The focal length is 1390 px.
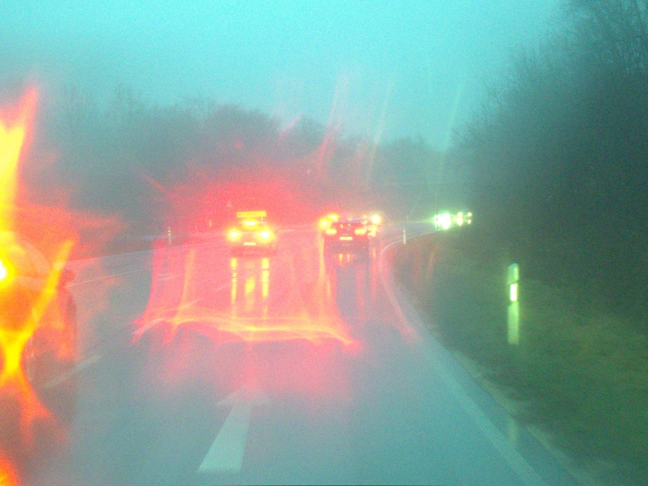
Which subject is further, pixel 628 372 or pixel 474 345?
pixel 474 345

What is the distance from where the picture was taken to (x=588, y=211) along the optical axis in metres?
40.5

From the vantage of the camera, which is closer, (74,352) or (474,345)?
(74,352)

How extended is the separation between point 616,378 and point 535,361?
124 centimetres

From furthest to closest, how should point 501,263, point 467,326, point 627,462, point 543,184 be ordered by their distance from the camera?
1. point 543,184
2. point 467,326
3. point 501,263
4. point 627,462

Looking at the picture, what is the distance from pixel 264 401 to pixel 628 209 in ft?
78.2

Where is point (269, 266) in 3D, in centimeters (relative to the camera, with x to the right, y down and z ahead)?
(-227, 97, 5821)

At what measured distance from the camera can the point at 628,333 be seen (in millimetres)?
17324

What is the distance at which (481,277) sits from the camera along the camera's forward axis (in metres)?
16.2

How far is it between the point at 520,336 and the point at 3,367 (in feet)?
22.7

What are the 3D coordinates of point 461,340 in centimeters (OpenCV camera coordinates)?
(160, 113, 1612)

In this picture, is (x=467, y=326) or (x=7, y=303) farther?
(x=467, y=326)

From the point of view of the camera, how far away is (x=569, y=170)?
1640 inches

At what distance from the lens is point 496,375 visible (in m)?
13.9

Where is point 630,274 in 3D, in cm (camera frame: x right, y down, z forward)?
(689, 71, 3122)

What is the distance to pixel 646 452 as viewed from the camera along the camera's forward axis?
365 inches

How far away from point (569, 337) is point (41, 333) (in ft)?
23.9

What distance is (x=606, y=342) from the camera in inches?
660

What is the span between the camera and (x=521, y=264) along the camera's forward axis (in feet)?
53.1

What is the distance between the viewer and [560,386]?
1309 centimetres

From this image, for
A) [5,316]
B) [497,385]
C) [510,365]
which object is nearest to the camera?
[5,316]

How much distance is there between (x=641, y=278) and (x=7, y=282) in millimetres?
18877

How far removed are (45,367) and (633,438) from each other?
4.79 metres
